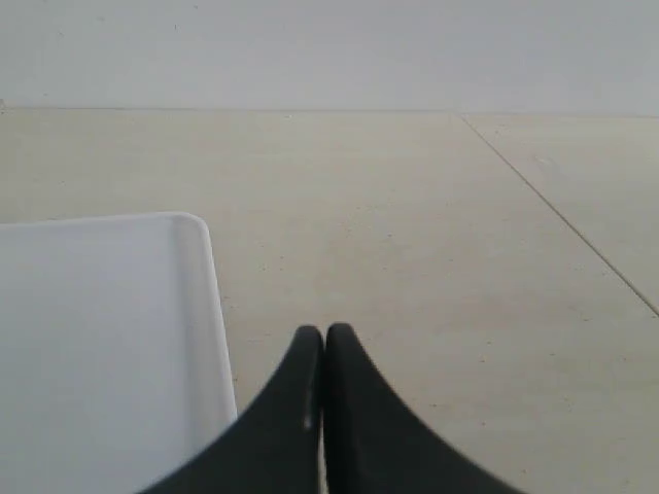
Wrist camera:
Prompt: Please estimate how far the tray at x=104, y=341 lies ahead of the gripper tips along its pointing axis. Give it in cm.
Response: About 19.0 cm

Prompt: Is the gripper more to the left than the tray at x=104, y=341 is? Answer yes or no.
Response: No

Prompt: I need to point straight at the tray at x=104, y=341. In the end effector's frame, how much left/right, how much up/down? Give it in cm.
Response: Left 14.4 cm, down 11.7 cm

